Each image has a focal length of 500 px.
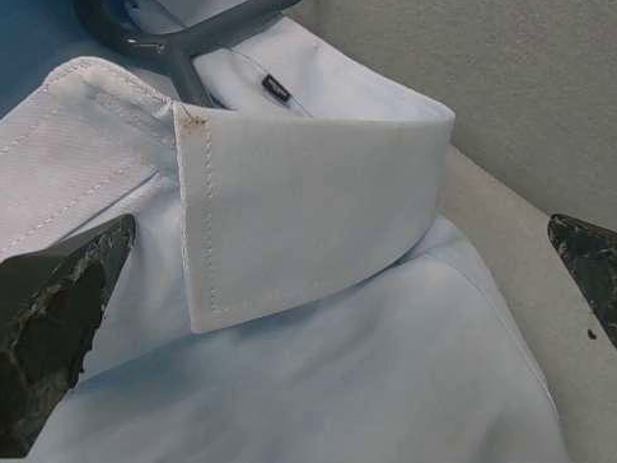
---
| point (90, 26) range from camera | 169 millimetres |
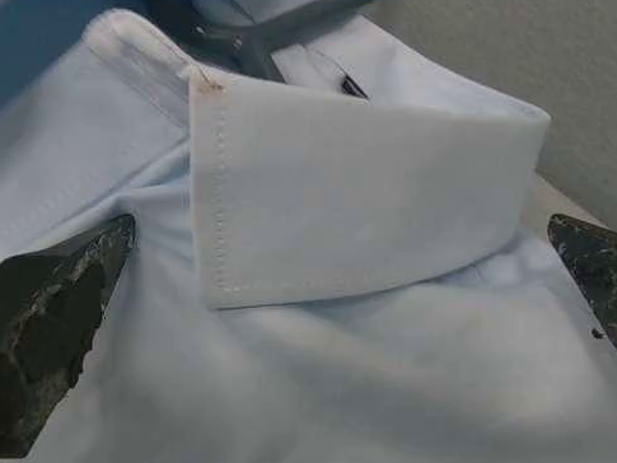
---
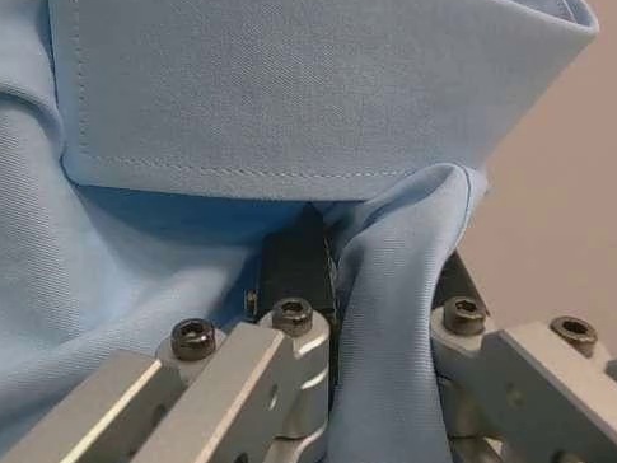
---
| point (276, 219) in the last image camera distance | 205 millimetres |
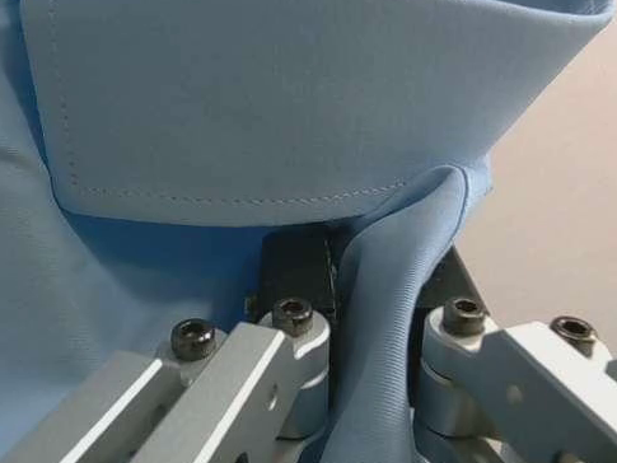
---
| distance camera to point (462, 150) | 190 millimetres |
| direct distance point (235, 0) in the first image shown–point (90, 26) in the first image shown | 53 millimetres |
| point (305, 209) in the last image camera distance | 191 millimetres |
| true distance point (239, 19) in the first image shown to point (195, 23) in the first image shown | 18 millimetres |
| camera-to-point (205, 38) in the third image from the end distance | 151 millimetres |
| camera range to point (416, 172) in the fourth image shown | 193 millimetres |
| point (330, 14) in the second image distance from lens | 170 millimetres |
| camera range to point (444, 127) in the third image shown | 188 millimetres |
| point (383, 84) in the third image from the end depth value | 169 millimetres |
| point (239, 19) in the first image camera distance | 180 millimetres |
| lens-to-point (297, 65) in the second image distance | 158 millimetres |
